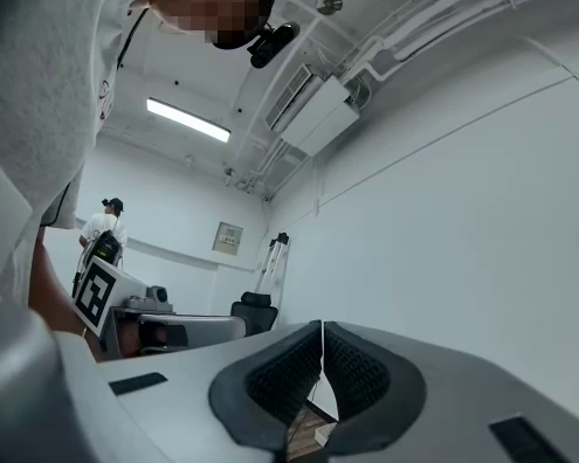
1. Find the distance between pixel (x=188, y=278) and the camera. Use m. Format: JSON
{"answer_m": 2.999}
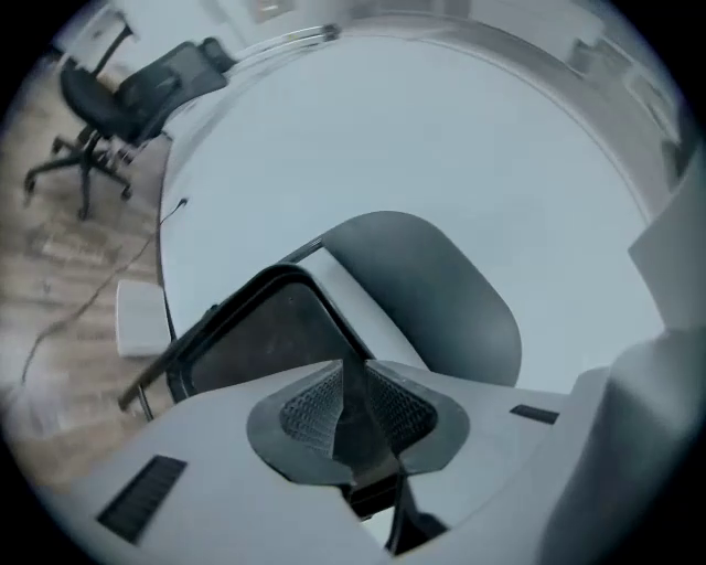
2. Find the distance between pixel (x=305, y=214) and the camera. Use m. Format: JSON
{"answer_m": 0.408}
